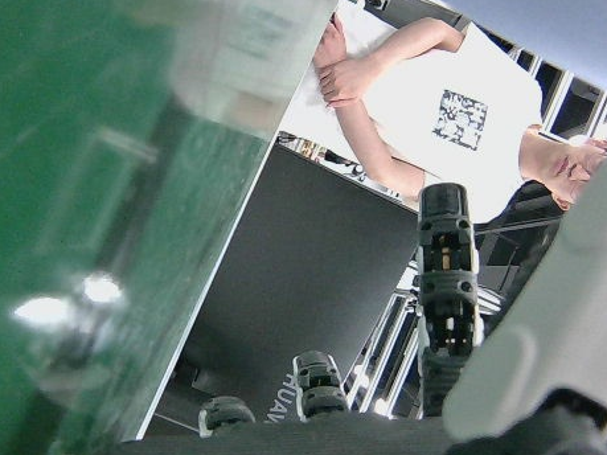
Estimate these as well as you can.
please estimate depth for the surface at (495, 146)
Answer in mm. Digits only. 1400
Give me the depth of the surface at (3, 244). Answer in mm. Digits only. 64
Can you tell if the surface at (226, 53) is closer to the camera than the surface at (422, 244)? yes
